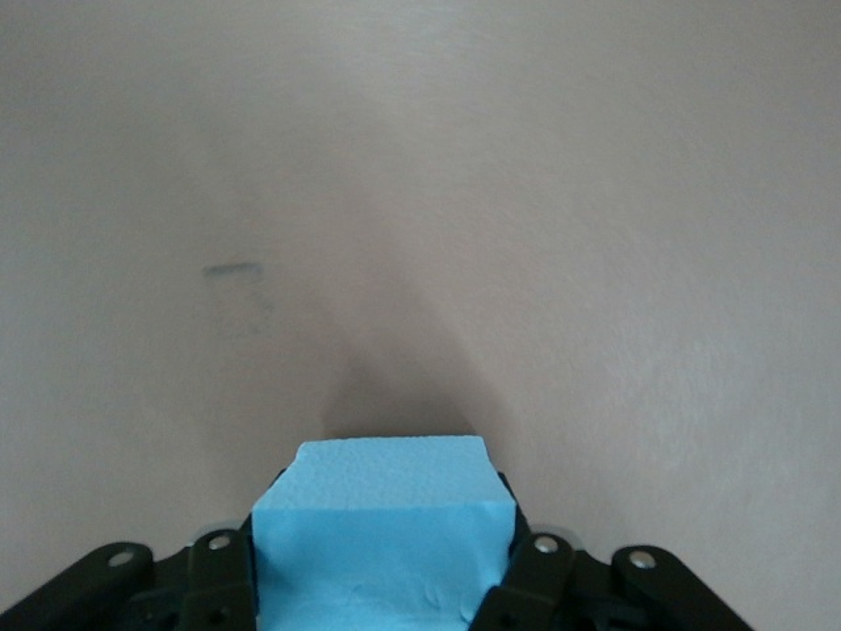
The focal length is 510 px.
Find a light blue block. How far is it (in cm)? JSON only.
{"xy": [384, 533], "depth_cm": 11.4}
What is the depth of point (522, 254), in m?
0.163
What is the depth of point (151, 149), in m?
0.165
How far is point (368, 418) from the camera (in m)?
0.173
